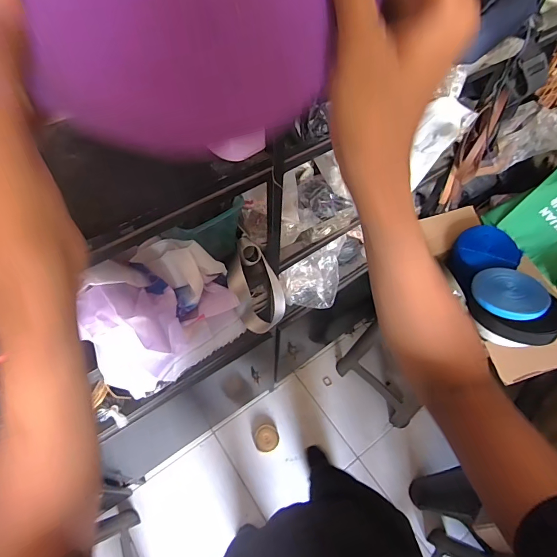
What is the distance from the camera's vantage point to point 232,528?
1301 mm

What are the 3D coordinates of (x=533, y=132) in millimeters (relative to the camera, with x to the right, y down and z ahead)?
(637, -365, 916)

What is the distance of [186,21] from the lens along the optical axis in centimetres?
15.6

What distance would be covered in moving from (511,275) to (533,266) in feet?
0.821

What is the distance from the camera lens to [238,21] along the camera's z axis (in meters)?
0.161

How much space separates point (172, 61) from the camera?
0.525 feet

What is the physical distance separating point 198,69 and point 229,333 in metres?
0.620

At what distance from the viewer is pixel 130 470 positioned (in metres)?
1.325

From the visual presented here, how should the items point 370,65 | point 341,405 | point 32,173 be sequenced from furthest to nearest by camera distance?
1. point 341,405
2. point 370,65
3. point 32,173

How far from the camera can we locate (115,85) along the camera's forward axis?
0.156 metres

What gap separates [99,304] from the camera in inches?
21.05

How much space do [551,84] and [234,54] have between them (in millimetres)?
1118

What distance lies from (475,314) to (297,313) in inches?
17.53

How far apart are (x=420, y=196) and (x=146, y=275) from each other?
33.67 inches

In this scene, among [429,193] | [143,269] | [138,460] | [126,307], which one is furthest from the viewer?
[138,460]

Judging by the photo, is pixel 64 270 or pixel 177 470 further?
pixel 177 470

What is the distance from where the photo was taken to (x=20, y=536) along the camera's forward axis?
0.226 m

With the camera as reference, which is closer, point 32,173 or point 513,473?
point 32,173

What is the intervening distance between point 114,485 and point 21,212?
4.029ft

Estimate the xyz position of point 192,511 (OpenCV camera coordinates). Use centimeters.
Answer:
(-31.1, 84.0, 132.1)

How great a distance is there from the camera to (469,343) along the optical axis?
30.2 centimetres

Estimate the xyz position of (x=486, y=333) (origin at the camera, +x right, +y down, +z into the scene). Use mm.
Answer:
(512, 135, 906)

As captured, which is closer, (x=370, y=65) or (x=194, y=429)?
(x=370, y=65)
